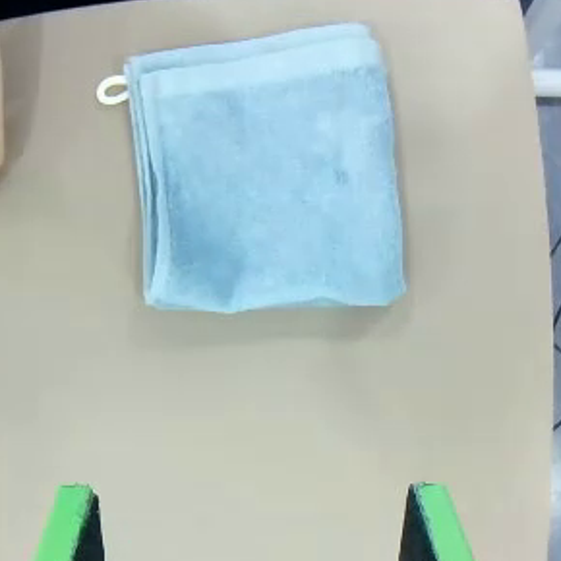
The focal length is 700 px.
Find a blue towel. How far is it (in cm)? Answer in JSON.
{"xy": [265, 144], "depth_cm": 43.5}
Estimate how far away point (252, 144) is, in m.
0.44
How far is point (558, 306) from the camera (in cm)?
127.8
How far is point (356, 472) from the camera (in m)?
0.45
